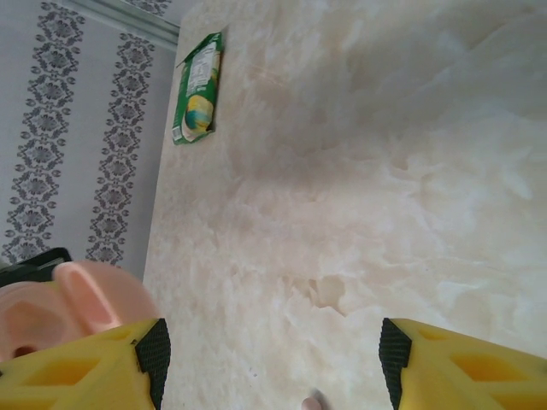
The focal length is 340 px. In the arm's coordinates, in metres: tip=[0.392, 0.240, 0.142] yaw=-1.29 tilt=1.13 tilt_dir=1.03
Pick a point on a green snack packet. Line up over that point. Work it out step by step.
Green snack packet: at (198, 90)
Spot straight below the gripper: (491, 319)
Error right in the picture ≈ -0.320 m
Error up in the picture ≈ 0.304 m
Picture right, in the arm's axes = (cos(yaw), sin(yaw)) = (cos(-1.29), sin(-1.29)) = (0.277, -0.961)
Picture up, in the arm's axes = (-sin(yaw), cos(yaw)) = (0.961, 0.277)
Move = error right × picture right + error up × picture up = -0.320 × (0.277, -0.961) + 0.304 × (0.961, 0.277) = (0.204, 0.392) m
New position = tip + move = (0.392, 0.240) + (0.204, 0.392) = (0.596, 0.632) m
Length of the move = √(0.204² + 0.392²) = 0.442 m
Lined up to begin with (within 0.02 m)? 0.442 ≥ 0.02, so no
